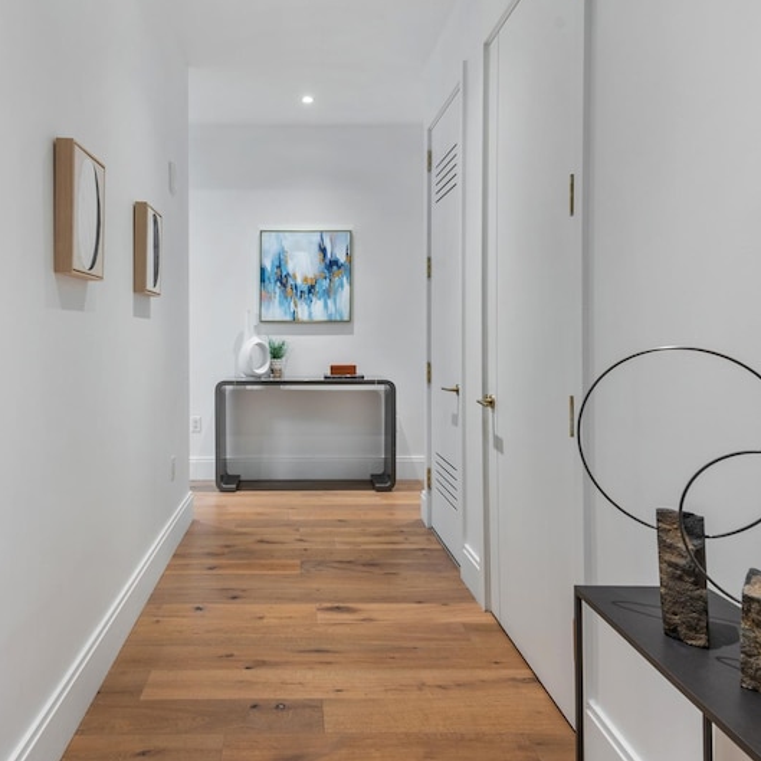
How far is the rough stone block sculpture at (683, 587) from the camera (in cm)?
106.6
